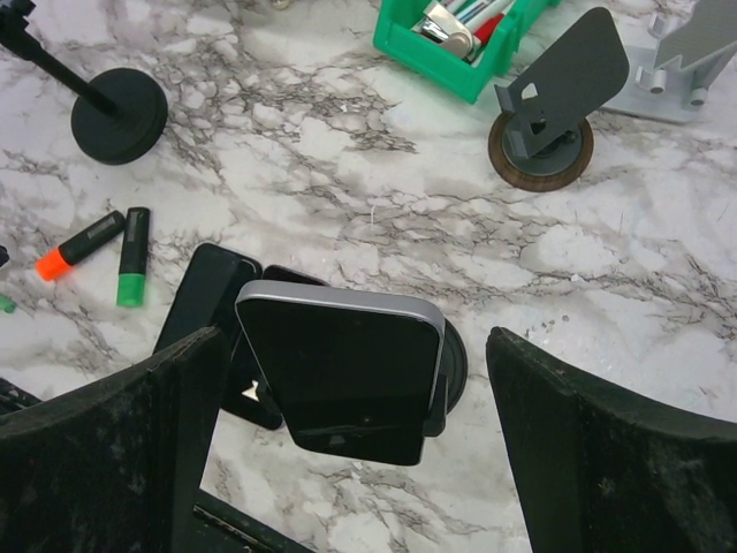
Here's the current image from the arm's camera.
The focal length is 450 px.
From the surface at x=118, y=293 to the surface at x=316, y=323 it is 38.8 cm.
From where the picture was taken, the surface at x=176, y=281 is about 46.1 cm away.
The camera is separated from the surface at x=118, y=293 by 45.4 cm.
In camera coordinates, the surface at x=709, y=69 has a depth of 36.6 cm.
